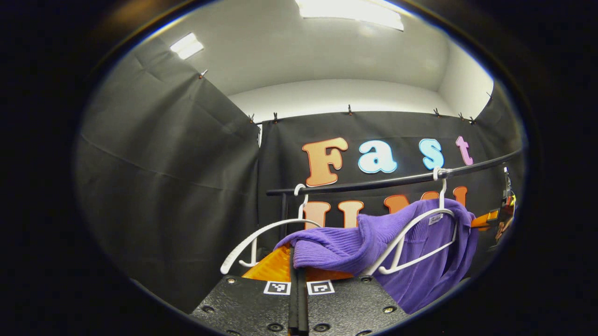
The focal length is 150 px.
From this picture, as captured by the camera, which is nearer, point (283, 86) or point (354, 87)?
point (354, 87)

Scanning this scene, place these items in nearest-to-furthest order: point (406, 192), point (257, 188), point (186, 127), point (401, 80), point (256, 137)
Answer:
1. point (186, 127)
2. point (406, 192)
3. point (257, 188)
4. point (256, 137)
5. point (401, 80)

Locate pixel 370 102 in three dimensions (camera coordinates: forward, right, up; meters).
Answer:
(1.958, 1.152, 1.233)

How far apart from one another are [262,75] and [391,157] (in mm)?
2789

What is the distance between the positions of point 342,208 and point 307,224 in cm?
19.9

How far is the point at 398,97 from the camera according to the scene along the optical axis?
6.143 feet

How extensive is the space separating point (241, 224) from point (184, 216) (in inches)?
11.99

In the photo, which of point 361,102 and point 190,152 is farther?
point 361,102

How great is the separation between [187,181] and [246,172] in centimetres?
38.1

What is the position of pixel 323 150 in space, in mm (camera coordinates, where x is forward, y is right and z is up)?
(857, 146, 135)

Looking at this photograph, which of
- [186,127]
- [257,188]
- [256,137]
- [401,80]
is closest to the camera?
[186,127]

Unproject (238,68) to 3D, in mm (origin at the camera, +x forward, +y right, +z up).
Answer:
(1988, -1110, 2157)

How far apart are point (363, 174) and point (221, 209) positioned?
2.328 ft

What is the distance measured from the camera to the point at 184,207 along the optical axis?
0.399 m

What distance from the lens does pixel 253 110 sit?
2.400m

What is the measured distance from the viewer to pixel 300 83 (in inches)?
96.70

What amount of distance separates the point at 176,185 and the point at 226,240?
33.2 centimetres

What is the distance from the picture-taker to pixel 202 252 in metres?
0.392

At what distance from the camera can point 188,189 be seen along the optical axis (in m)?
0.442

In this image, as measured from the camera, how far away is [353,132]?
2.823 feet

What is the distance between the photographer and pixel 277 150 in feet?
3.128

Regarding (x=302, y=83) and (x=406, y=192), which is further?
(x=302, y=83)

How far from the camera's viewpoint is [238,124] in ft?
2.762
